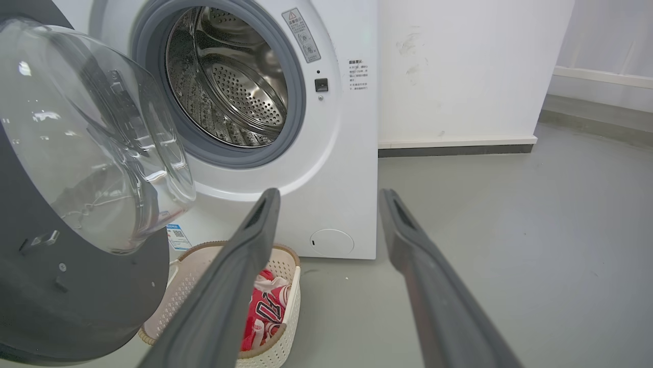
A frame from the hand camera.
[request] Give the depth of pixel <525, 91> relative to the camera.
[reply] 904 mm
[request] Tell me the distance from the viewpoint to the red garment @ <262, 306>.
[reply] 524 mm
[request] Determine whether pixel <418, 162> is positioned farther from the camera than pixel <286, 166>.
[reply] yes
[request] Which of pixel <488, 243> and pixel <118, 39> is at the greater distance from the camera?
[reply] pixel <488, 243>
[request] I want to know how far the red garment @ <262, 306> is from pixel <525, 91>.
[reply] 1114 mm
